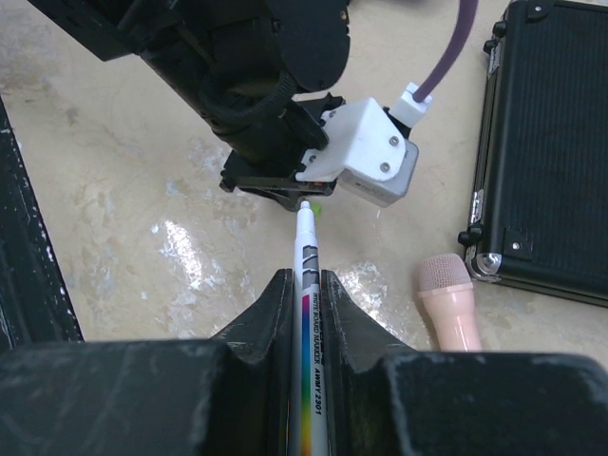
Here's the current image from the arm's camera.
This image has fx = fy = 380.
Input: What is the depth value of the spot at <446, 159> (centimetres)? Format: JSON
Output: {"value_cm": 40.1}
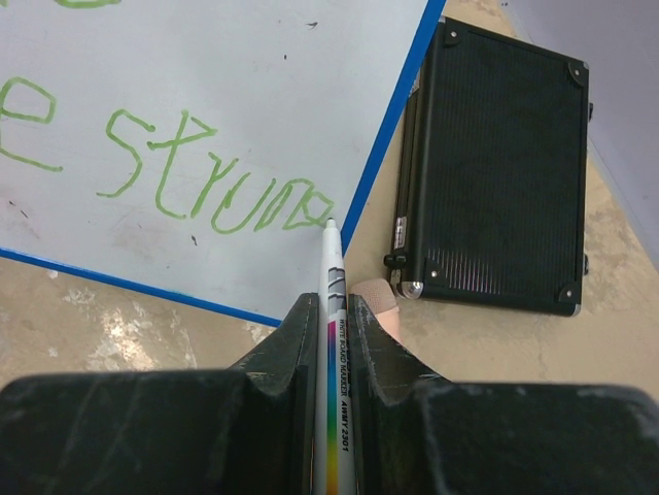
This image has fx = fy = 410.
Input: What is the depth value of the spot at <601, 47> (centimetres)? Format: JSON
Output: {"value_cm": 47.9}
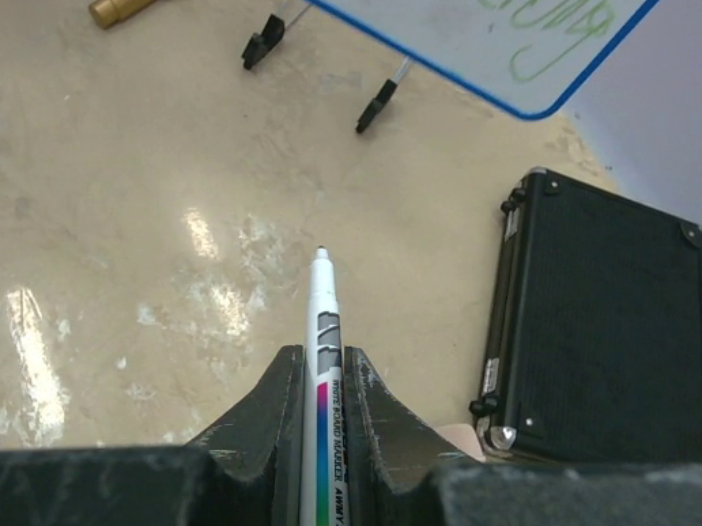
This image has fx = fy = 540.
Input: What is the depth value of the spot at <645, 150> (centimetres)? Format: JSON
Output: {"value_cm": 66.1}
